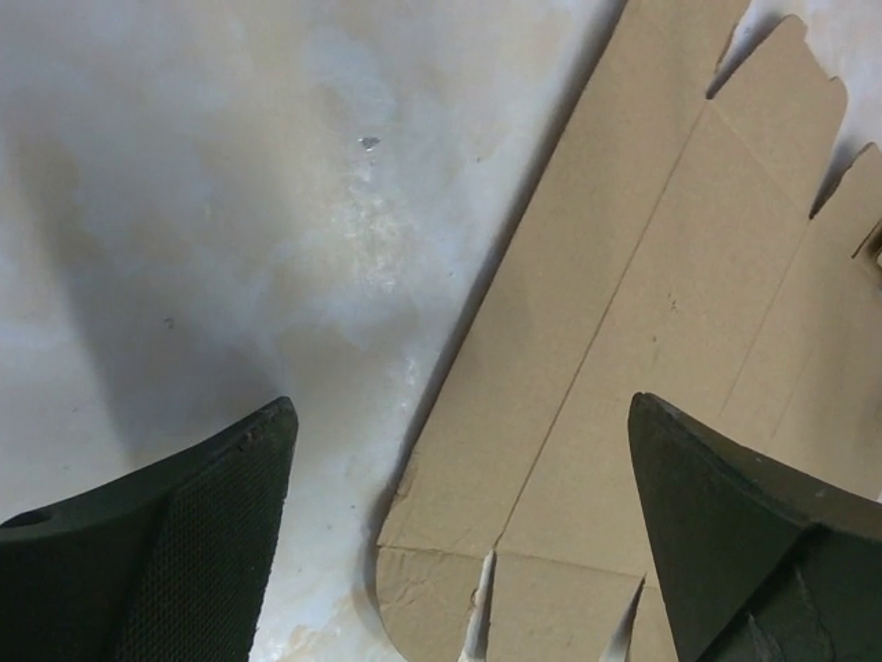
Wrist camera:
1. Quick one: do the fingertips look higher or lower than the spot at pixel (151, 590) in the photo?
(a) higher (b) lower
(a) higher
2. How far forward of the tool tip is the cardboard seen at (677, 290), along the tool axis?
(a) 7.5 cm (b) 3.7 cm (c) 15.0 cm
(a) 7.5 cm
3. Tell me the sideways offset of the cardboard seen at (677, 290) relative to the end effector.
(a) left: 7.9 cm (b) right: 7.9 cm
(b) right: 7.9 cm
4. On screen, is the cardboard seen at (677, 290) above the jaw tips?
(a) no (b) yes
(b) yes
